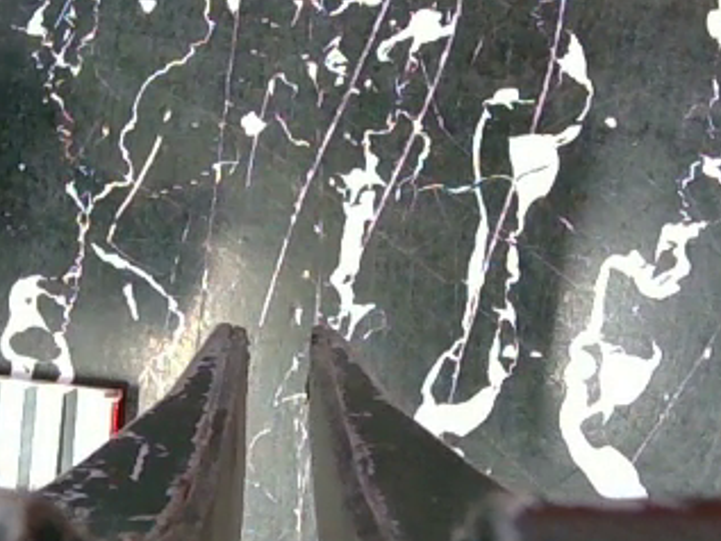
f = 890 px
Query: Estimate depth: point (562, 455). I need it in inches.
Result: 9.9 inches
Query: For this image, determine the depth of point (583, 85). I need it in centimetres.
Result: 24.3 centimetres
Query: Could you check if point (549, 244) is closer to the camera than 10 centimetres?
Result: no
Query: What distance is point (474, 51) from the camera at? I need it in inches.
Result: 9.7 inches
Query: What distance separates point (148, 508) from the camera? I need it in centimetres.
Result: 7.6 centimetres
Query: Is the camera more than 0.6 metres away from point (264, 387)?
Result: no
